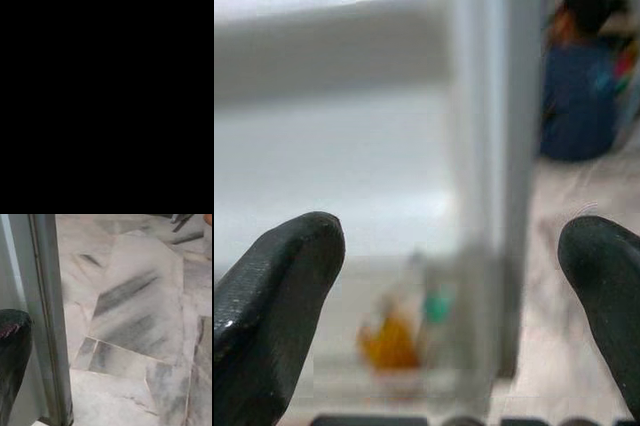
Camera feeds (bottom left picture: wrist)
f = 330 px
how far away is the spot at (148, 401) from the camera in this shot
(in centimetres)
91.7 cm
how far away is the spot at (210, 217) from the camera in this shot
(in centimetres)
153.7 cm
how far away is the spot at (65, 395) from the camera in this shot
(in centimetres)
52.1 cm
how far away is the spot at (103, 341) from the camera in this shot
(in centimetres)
104.6 cm
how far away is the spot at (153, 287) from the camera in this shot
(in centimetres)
123.5 cm
